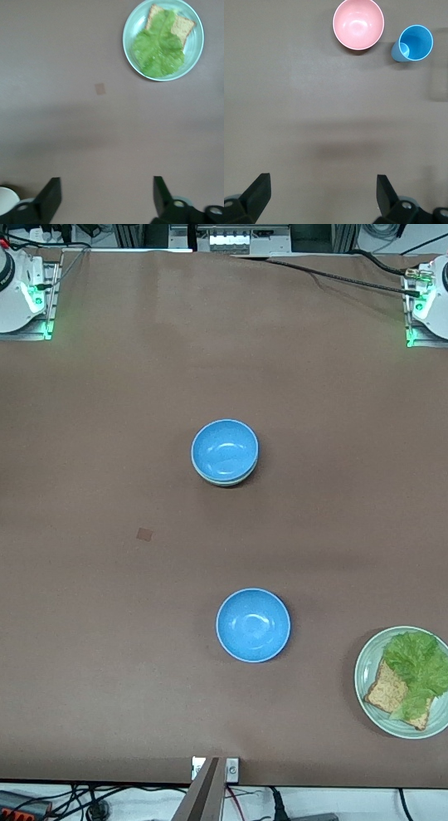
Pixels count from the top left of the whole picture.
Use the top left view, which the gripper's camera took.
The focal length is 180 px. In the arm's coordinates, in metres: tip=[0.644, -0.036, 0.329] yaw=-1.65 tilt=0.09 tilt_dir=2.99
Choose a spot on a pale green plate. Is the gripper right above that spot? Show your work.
Pale green plate: pixel (196, 51)
Spot straight below the gripper: (116, 115)
Error right in the image ≈ 0.209 m
Error up in the image ≈ 0.165 m
Image right, in the arm's axes = (cos(yaw), sin(yaw)) = (cos(-1.65), sin(-1.65)) = (-0.079, -0.997)
Image up, in the arm's axes = (-sin(yaw), cos(yaw)) = (0.997, -0.079)
Move = error right · image right + error up · image up = 0.209 · (-0.079, -0.997) + 0.165 · (0.997, -0.079) = (0.148, -0.221) m
Target = tip + move = (0.644, -0.036) + (0.148, -0.221) = (0.792, -0.257) m
Length of the move = √(0.148² + (-0.221)²) = 0.266 m
Lined up (within 0.02 m)? 0.266 ≥ 0.02, so no
